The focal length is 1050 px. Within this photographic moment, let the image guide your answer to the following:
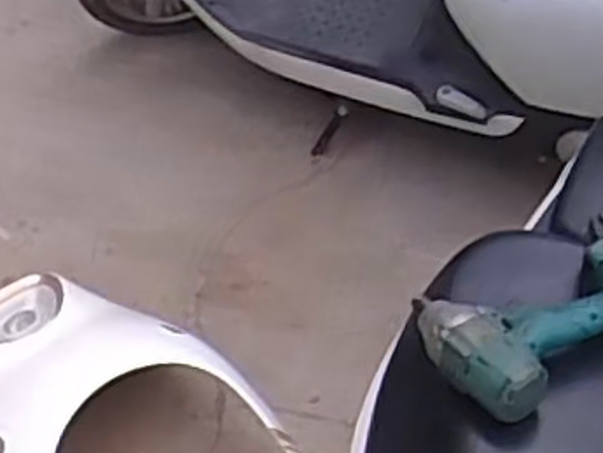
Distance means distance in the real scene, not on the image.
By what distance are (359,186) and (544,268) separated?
3.909 feet

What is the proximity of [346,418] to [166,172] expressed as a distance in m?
0.780

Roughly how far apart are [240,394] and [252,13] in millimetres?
812

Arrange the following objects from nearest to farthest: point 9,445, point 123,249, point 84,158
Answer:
point 9,445 → point 123,249 → point 84,158

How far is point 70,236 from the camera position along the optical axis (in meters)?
2.069

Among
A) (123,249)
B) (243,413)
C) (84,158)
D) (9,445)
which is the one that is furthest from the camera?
(84,158)

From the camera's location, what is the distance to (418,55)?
1.886 metres

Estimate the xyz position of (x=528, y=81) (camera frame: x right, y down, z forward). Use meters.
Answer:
(0.381, -0.243, 1.751)

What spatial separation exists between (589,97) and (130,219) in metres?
0.931

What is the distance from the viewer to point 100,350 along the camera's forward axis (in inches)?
62.67

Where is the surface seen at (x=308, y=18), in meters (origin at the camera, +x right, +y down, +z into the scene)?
(0.014, -0.403, 2.058)

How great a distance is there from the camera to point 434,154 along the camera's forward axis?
7.191ft

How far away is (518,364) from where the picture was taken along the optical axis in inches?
33.69

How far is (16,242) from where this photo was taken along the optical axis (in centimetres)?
201.4

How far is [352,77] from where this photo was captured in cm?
207.3

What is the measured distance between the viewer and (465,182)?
215.0cm

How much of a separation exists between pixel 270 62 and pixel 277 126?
297 millimetres

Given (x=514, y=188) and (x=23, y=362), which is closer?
(x=23, y=362)

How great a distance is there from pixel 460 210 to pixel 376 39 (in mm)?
382

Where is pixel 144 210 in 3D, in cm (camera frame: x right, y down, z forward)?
(-31.6, -3.1, 214.5)

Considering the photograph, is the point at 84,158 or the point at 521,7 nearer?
the point at 521,7

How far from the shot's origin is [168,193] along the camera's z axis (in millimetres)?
2231

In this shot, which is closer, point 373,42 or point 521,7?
point 521,7
